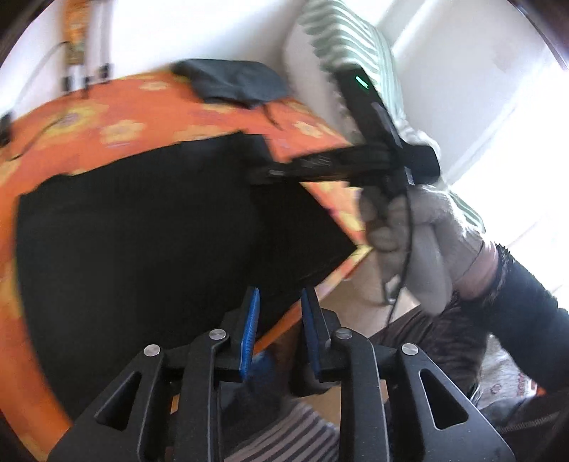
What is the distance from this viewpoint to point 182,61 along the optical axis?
0.392 m

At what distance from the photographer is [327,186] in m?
0.367

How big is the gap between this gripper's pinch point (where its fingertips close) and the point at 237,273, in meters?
0.086

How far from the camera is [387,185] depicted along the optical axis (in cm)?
15.3

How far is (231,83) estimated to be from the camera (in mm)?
407

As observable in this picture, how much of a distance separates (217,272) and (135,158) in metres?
0.173

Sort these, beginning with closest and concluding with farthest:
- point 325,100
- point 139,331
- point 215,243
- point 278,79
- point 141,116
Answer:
point 139,331 → point 215,243 → point 141,116 → point 278,79 → point 325,100

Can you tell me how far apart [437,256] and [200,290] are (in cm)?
21.3

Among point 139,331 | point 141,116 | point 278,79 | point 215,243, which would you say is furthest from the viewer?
point 278,79

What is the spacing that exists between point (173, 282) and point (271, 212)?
0.129 metres

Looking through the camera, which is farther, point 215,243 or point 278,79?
point 278,79

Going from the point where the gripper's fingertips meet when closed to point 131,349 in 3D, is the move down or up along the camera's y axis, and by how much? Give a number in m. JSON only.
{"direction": "down", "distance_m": 0.059}

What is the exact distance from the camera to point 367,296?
2.515 ft

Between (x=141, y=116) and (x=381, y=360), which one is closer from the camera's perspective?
(x=381, y=360)

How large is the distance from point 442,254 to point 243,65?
63.4cm

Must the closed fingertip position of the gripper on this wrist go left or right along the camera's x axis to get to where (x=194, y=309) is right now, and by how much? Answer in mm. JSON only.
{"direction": "left", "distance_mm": 76}

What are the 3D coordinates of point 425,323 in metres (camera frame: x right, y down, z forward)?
(0.246, 0.148, 0.289)

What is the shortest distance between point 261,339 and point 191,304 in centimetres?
7.0

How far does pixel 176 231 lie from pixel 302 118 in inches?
17.58

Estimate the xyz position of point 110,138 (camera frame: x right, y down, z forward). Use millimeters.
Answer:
(-265, -152, 239)

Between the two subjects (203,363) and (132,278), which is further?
(132,278)

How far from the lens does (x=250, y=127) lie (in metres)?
0.381

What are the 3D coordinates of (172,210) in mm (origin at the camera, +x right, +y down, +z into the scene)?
(-115, -27, 212)

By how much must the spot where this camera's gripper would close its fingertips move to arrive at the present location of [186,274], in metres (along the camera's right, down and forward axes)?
(-0.087, 0.001, 0.056)

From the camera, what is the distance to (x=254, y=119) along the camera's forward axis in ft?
1.320

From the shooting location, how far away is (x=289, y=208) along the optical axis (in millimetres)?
247

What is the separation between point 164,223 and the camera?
20.2 cm
